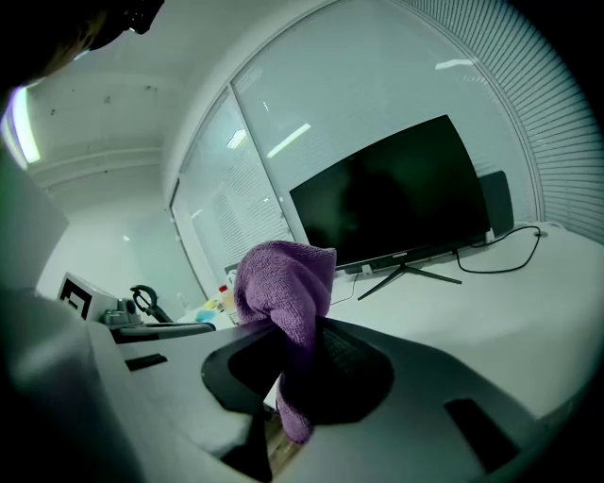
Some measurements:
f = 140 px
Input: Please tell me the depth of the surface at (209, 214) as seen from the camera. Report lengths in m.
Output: I'd say 1.220 metres.
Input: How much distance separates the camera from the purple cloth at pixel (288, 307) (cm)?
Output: Its depth is about 8.4 centimetres.
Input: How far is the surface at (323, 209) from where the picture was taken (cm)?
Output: Approximately 51.0 centimetres.
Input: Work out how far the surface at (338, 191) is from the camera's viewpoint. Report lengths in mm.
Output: It's about 464 millimetres away.
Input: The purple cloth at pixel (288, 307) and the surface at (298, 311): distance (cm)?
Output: That's roughly 0.7 centimetres.
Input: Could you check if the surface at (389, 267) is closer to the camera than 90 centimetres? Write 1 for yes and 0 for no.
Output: 1
